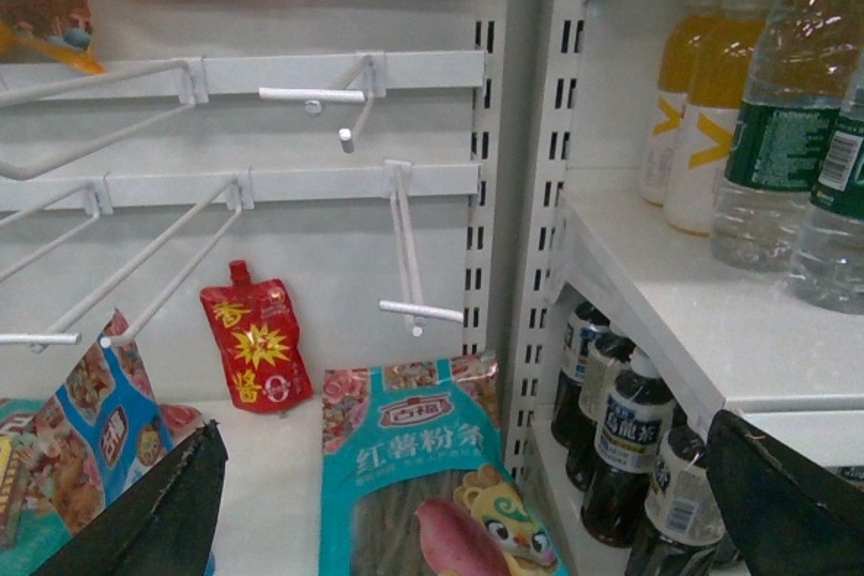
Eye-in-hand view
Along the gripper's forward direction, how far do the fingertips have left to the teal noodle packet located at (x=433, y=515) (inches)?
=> 10.1
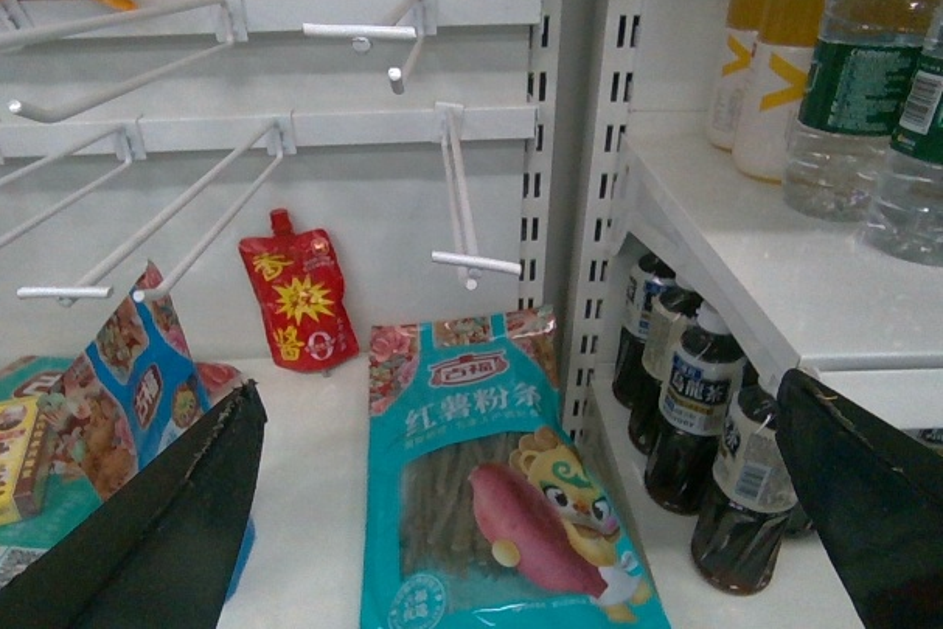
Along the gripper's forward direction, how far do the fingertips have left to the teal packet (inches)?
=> 9.7
